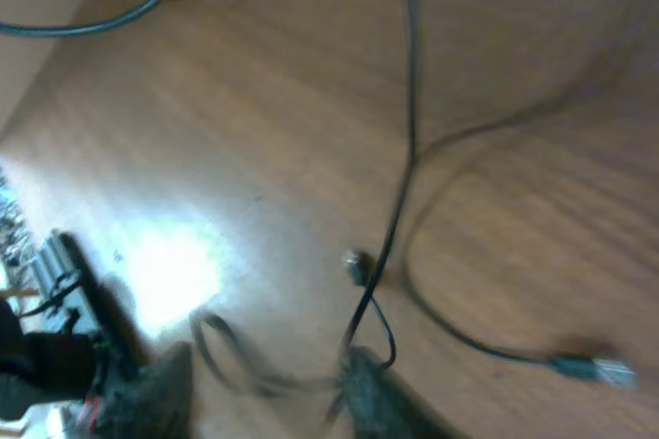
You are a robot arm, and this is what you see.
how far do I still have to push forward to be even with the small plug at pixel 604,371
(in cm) Around 8.9 centimeters
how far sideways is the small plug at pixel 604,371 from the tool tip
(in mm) 178 millimeters to the right
